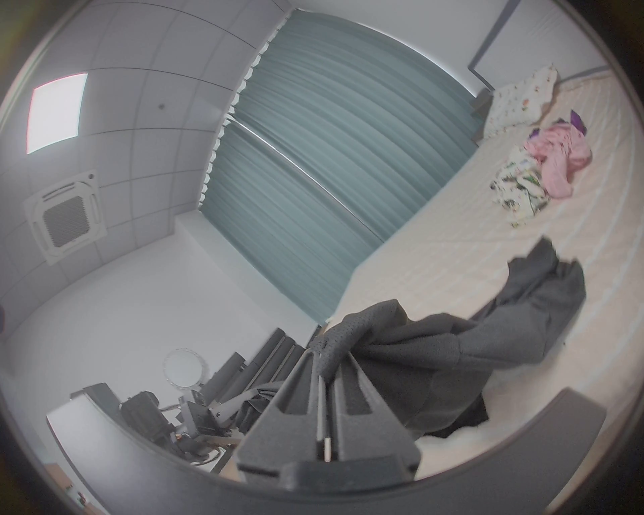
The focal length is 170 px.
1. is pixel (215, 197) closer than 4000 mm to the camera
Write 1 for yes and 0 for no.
1
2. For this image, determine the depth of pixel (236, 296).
231.9 cm
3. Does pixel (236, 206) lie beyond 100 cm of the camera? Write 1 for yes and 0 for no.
1
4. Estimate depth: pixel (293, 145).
166.1 cm
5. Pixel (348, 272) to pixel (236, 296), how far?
160.3 cm
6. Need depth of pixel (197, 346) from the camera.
173.6 cm
